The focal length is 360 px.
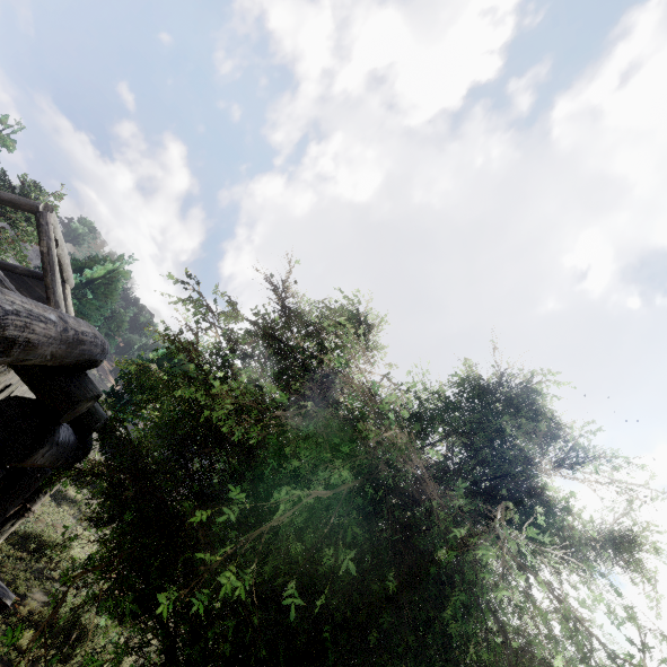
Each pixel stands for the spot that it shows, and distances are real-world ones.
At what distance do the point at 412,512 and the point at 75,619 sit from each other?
447 inches

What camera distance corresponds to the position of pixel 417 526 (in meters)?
2.44

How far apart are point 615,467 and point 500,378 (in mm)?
1858

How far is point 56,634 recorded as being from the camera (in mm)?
8718

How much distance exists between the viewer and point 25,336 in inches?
80.0

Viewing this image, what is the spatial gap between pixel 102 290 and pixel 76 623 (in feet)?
93.8

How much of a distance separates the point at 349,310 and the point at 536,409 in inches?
121

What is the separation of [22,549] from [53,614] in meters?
12.6

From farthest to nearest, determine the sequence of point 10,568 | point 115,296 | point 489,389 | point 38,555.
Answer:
point 115,296 > point 38,555 > point 10,568 > point 489,389

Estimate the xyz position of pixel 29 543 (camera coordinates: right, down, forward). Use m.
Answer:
(-9.22, 6.40, 10.75)

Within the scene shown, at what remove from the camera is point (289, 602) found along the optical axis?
58.8 inches

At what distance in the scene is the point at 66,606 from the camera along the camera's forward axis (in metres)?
8.91

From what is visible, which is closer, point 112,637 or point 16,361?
point 16,361

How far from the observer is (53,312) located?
2485 mm

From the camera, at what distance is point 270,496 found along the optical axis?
3.58 metres

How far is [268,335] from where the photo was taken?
433 centimetres

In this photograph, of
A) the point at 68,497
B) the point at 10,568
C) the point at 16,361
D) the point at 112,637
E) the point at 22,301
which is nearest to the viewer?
the point at 22,301

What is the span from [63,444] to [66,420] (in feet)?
2.98

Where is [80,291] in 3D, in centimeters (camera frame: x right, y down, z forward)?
(-2044, -332, 2919)

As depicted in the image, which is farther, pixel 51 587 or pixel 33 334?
pixel 51 587

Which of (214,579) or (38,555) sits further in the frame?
(38,555)

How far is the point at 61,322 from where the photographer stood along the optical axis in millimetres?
2525

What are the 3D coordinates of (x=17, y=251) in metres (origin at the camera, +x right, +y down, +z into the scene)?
(-18.55, -4.80, 21.22)
